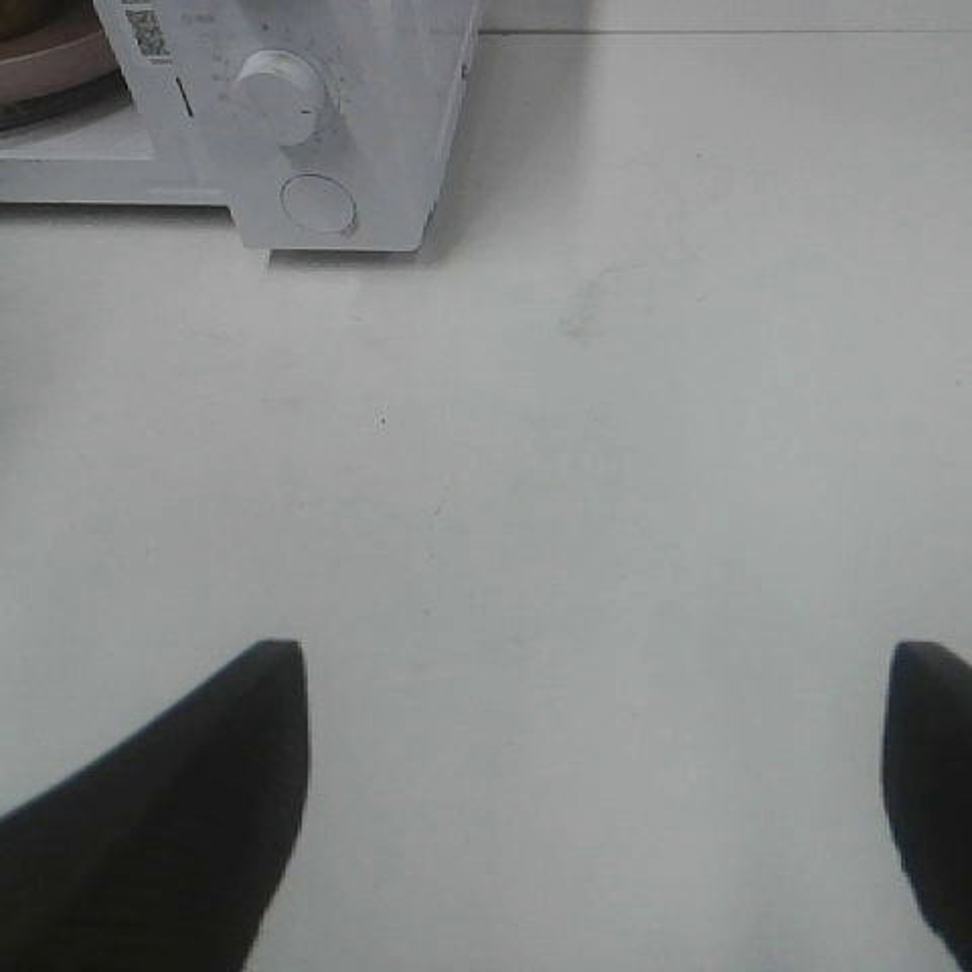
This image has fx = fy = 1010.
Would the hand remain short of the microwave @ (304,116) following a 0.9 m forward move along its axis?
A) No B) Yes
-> A
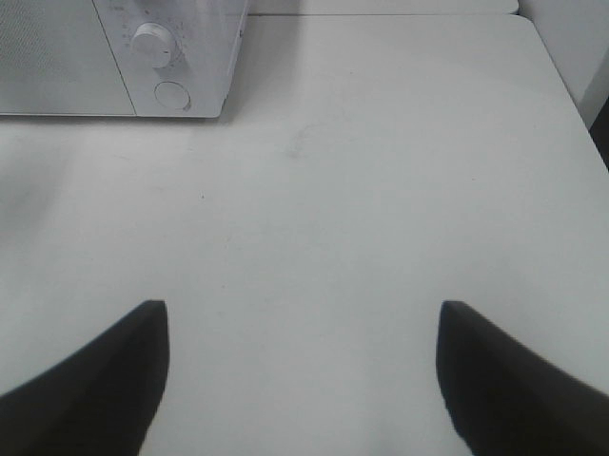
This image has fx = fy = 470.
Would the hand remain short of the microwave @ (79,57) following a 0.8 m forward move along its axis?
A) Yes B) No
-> B
